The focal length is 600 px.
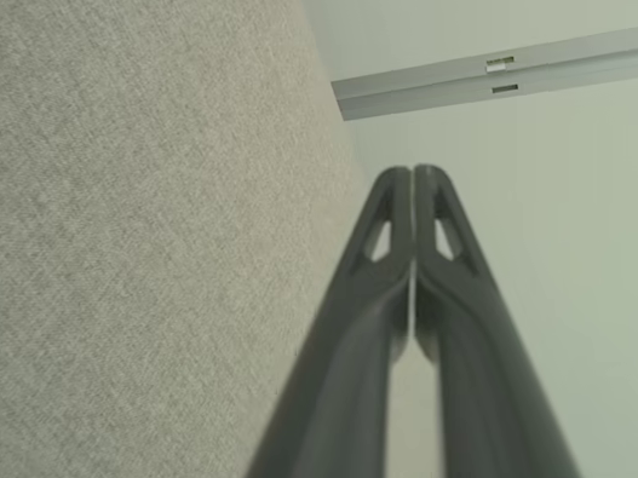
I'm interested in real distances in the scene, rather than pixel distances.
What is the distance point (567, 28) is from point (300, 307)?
1.696 ft

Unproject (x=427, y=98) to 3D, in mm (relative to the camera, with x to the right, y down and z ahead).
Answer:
(146, -188, 776)

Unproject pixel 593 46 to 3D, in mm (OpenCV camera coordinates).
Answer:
(328, -228, 657)

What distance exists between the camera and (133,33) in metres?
0.221

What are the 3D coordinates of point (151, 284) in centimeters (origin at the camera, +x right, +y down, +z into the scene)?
(-5.9, 1.6, 22.4)

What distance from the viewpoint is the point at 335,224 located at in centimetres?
40.4

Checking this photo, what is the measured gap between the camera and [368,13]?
70.4 centimetres

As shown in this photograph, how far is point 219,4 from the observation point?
0.280 metres

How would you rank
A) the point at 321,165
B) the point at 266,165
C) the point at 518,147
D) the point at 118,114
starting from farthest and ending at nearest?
the point at 518,147 → the point at 321,165 → the point at 266,165 → the point at 118,114

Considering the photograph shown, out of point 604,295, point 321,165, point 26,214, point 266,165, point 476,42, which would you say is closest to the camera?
point 26,214

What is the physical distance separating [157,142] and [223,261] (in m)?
0.063

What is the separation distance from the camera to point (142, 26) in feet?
0.740

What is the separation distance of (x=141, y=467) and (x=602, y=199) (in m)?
0.762

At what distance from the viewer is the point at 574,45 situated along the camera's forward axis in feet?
2.169

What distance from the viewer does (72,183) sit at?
0.192m

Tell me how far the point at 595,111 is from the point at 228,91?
0.598 meters

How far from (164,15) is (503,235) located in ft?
2.498

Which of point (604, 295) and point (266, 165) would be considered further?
point (604, 295)

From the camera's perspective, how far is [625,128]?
2.368 feet

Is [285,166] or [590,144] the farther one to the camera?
[590,144]

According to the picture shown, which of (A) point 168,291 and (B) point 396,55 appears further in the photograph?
(B) point 396,55

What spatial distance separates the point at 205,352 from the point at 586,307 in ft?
2.850

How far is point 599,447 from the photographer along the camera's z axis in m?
1.222
